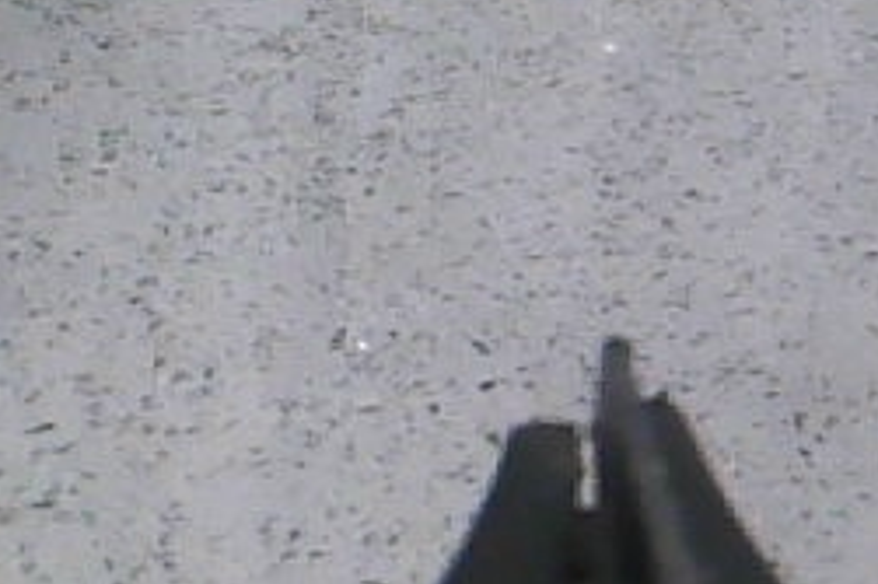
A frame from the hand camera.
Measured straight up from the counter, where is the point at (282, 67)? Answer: 0 centimetres
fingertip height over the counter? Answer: 8 centimetres
